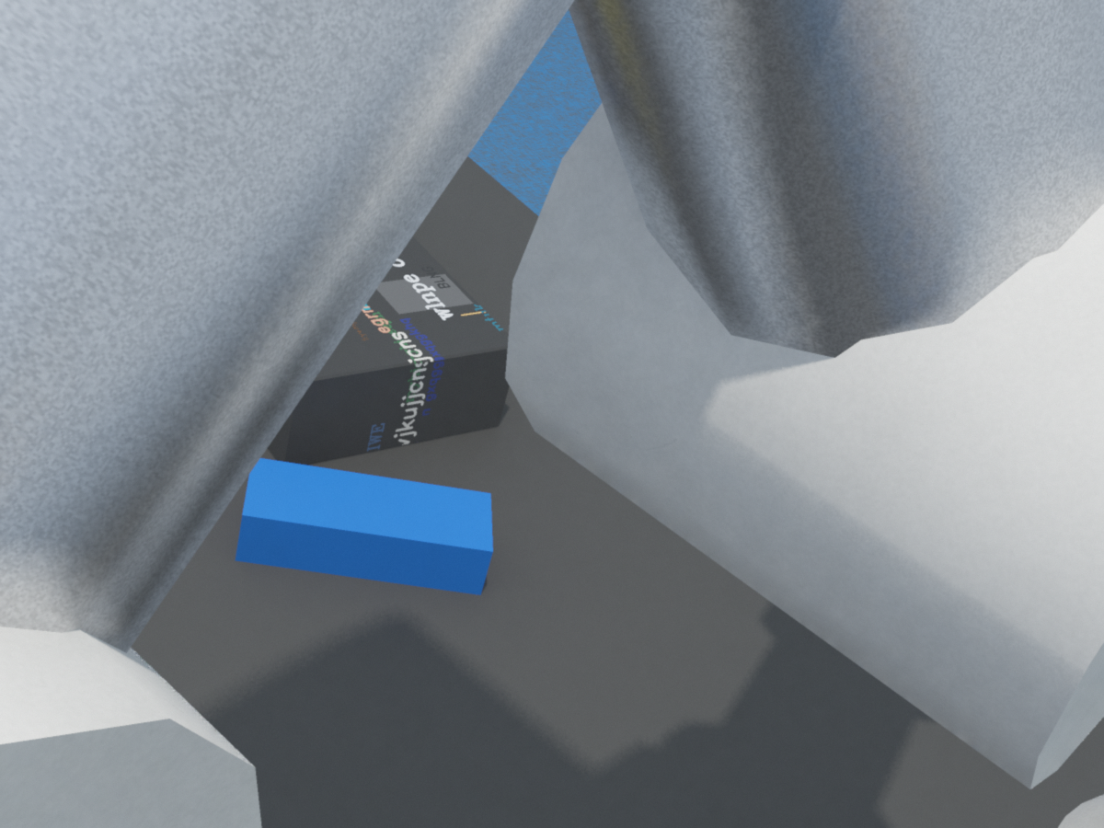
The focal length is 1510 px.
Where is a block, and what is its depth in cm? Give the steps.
Pixel: (366, 527)
Edges: (243, 508), (493, 544)
Apparent size = sqrt((493 - 243)**2 + (544 - 508)**2) = 253 px
Real size ~ 8.0 cm
Distance = focal length * real size / apparent size = 1510 * 8.0 / 253 = 47.7 cm
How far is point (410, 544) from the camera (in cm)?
48.2
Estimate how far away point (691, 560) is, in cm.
53.8
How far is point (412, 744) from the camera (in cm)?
43.7
